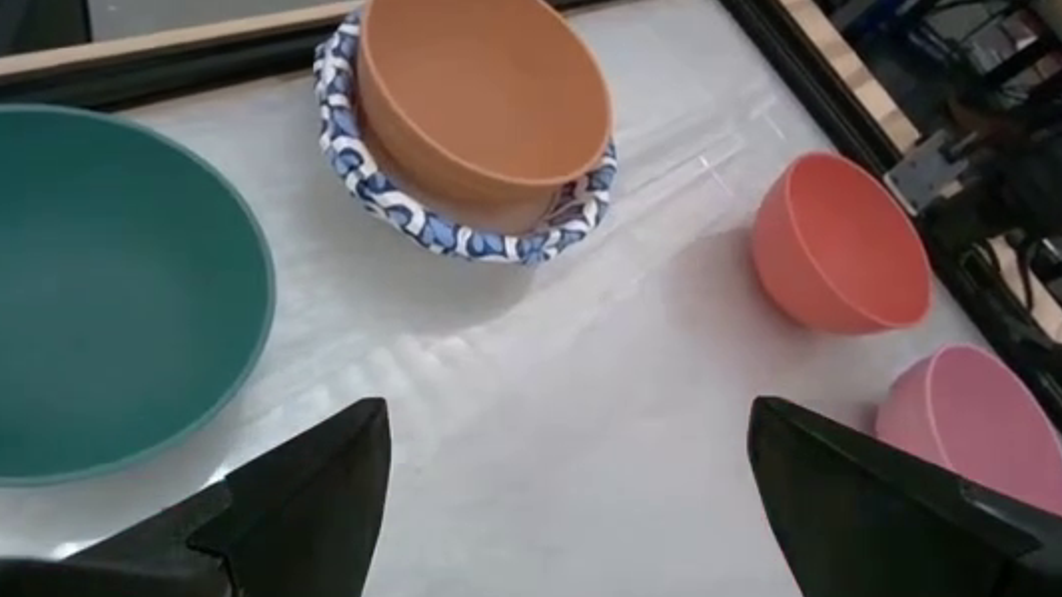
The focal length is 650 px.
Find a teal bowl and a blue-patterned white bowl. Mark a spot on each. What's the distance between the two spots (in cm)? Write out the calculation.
Teal bowl: at (72, 272), depth ≈ 29.5 cm
Blue-patterned white bowl: at (577, 210), depth ≈ 38.6 cm
Offset across the image ≈ 24.6 cm
Depth offset = 38.6 - 29.5 = 9.1 cm
Total distance = √(offset across the image² + depth offset²) = √(24.6² + 9.1²) = 26.2 cm
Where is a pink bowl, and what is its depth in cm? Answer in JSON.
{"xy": [959, 414], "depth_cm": 52.9}
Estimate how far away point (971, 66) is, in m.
2.421
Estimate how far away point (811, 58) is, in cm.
72.5
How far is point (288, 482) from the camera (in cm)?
7.4
